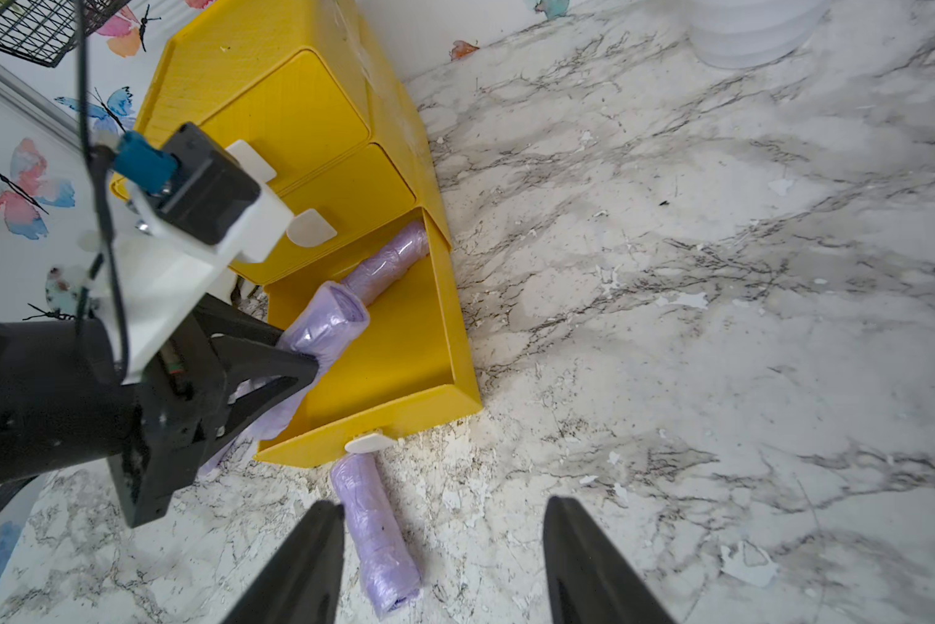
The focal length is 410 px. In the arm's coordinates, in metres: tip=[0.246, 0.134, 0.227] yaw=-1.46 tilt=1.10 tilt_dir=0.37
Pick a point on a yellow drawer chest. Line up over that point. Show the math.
Yellow drawer chest: at (247, 52)
Where the gripper would land: (586, 562)
Gap right in the image ≈ -0.153 m
Gap up in the image ≈ 0.292 m
Image right, in the arm's axes = (cos(yaw), sin(yaw)) = (cos(-1.46), sin(-1.46)) = (0.111, -0.994)
Image up, in the arm's axes = (-sin(yaw), cos(yaw)) = (0.994, 0.111)
Move = gap right × image right + gap up × image up = -0.153 × (0.111, -0.994) + 0.292 × (0.994, 0.111) = (0.273, 0.184) m
New position = tip + move = (0.246, 0.134) + (0.273, 0.184) = (0.519, 0.318) m
Length of the move = √(0.273² + 0.184²) = 0.329 m
Lined up to begin with (within 0.02 m)? 0.329 ≥ 0.02, so no
